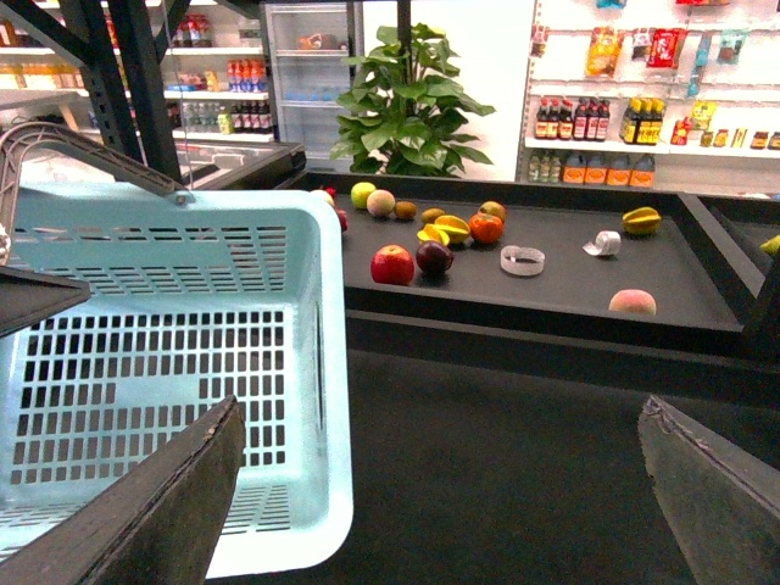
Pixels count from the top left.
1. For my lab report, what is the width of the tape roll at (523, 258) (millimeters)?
Looks like 99 mm.
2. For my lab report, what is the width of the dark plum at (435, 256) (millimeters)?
Looks like 86 mm.
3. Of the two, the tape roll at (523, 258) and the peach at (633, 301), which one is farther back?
My answer is the tape roll.
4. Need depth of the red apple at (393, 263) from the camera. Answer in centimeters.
It's roughly 103.6 cm from the lens.
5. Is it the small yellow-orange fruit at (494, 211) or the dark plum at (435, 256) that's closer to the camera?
The dark plum, by the look of it.
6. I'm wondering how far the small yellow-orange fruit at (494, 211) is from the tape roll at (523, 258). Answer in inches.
About 8.1 in, straight-line.
